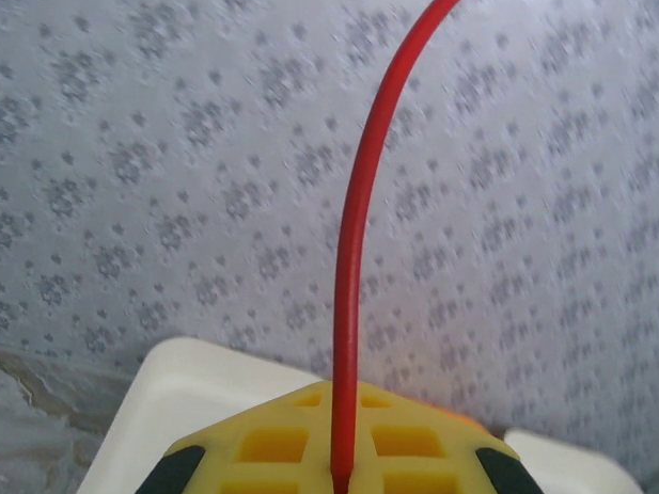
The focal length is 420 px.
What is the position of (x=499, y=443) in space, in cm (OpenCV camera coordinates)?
(2.6, 3.1, 6.4)

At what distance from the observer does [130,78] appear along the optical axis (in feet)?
1.250

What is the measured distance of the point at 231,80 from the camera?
387mm

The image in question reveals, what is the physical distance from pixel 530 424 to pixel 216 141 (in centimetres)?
65.7

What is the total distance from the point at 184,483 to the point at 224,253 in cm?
44.2

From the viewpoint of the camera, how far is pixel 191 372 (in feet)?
1.835

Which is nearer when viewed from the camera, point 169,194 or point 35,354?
point 169,194

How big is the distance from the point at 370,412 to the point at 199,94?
38.3 cm

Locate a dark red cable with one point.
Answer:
[349, 258]

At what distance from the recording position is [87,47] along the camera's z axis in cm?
36.6

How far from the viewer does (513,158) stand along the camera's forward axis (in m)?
0.441

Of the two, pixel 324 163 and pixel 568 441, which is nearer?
pixel 324 163

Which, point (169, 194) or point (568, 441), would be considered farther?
point (568, 441)

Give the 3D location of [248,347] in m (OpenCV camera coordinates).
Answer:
(-0.109, 0.135, 0.563)

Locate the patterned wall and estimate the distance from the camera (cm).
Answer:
(147, 150), 41.7 cm

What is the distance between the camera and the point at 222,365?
22.03 inches

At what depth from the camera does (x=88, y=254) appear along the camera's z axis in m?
0.475

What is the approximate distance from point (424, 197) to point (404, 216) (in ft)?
0.099

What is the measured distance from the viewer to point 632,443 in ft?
2.411
